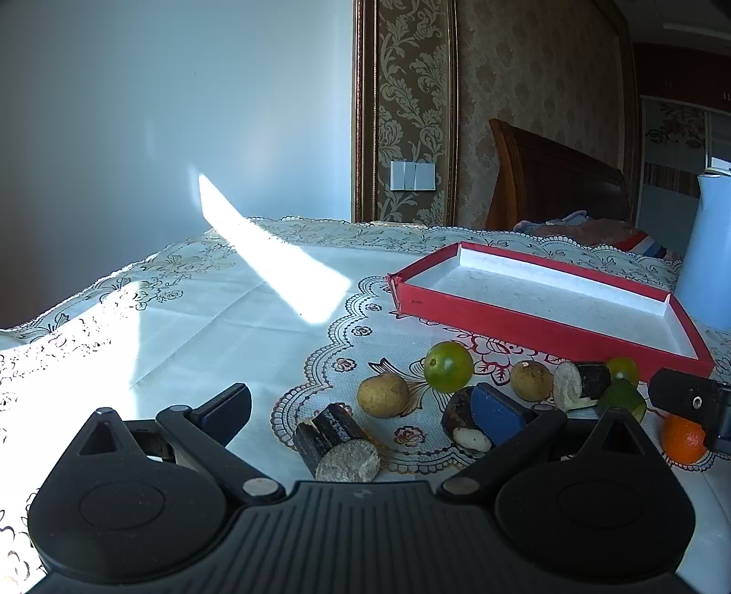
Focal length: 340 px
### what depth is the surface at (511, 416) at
Depth: 104 mm.

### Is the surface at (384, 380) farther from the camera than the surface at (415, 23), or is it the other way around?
It would be the surface at (415, 23).

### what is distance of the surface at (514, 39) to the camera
1053 mm or so.

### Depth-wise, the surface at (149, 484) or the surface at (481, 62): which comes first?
The surface at (149, 484), by the look of it.

